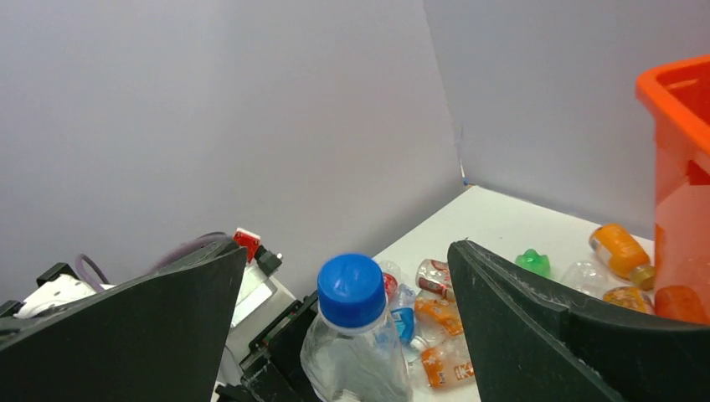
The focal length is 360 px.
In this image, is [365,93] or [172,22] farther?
[365,93]

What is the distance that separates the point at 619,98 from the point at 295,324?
66.1cm

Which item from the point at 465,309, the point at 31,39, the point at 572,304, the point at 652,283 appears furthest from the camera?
the point at 652,283

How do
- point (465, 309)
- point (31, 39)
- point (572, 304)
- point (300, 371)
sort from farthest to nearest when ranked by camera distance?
1. point (31, 39)
2. point (300, 371)
3. point (465, 309)
4. point (572, 304)

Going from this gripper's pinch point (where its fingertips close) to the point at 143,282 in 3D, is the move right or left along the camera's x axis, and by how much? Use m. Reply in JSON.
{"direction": "left", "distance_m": 0.050}

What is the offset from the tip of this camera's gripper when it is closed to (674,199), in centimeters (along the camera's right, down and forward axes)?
(34.4, -1.9, 23.1)

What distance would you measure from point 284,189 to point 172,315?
2.288ft

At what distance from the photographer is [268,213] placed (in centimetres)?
77.7

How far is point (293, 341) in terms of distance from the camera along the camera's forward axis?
0.872ft

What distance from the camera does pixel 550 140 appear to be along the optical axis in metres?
0.762

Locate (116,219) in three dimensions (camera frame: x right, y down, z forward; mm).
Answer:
(-412, 32, 629)

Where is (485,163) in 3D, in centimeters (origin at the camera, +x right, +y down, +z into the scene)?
(35.1, -9.7, 96.0)

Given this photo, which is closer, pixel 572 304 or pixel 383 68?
pixel 572 304

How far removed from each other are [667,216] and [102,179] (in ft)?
2.651

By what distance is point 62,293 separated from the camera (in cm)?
40.9

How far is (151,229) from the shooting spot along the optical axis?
664 mm

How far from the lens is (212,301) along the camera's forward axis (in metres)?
0.118

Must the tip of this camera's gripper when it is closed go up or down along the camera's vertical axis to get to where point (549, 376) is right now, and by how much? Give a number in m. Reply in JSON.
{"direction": "down", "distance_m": 0.019}

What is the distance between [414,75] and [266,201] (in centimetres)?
46.2

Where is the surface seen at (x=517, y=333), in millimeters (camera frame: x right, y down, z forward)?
(41, 33, 90)

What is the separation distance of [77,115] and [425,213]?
80.1cm

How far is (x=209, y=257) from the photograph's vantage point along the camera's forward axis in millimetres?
118

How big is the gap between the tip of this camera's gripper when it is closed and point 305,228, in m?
0.692

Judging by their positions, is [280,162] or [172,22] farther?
[280,162]

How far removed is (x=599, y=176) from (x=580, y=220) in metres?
0.111

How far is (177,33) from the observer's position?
1.974ft

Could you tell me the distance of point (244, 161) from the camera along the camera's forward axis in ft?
2.360
